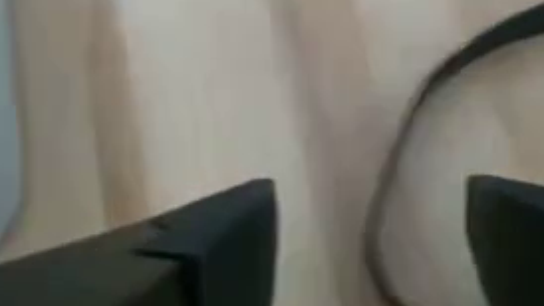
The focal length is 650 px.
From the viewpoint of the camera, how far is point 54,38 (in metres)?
0.16

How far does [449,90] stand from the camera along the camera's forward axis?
151 millimetres

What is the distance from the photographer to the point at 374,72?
0.15 metres

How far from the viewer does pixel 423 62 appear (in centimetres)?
15.3

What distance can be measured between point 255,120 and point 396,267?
46 mm

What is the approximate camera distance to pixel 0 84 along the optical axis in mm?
149

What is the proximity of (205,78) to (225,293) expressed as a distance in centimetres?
8.8

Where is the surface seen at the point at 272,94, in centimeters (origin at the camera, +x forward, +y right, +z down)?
(15.3, 0.0, -1.4)

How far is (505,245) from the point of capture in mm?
90

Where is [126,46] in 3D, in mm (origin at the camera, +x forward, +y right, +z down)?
(160, -36, -27)

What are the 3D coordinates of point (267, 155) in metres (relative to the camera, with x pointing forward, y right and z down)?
(0.150, -0.001, 0.000)

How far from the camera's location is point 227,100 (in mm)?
154

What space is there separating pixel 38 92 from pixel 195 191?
0.153ft

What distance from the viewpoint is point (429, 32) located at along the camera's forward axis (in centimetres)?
15.5

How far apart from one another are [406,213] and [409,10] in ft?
0.17

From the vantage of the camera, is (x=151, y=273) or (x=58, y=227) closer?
(x=151, y=273)

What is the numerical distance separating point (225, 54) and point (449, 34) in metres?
0.06

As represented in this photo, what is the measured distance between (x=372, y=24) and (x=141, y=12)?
0.06 m

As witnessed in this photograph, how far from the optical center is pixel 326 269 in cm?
14.2

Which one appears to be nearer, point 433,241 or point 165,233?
point 165,233

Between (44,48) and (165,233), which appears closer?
(165,233)
